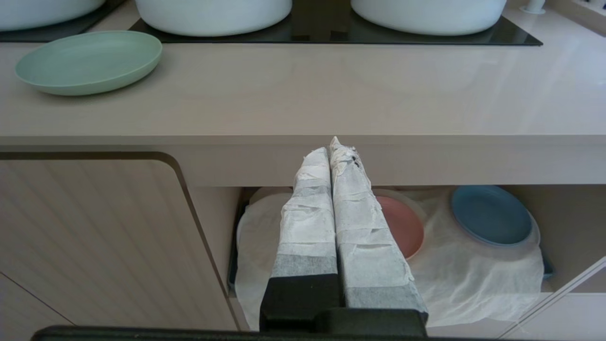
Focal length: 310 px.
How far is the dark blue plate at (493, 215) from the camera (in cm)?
80.2
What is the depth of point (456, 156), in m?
0.402
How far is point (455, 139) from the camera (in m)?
0.378
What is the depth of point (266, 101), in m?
0.418
